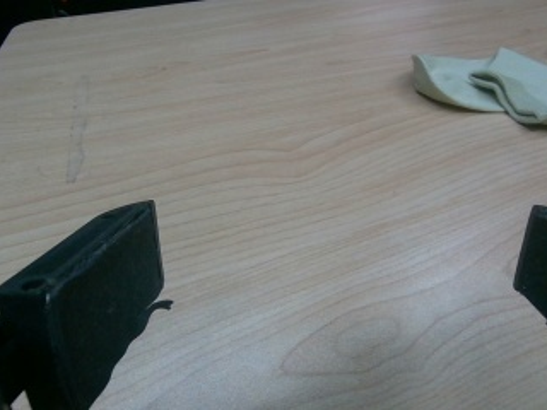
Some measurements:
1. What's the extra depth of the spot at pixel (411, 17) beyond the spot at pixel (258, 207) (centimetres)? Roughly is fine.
21
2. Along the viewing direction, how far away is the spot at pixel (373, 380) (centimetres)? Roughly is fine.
11
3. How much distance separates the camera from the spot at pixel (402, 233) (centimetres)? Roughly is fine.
16
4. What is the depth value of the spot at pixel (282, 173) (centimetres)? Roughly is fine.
20
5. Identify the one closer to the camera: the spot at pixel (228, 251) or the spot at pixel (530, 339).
spot at pixel (530, 339)
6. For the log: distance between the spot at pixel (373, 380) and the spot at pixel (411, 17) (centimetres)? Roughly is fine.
39
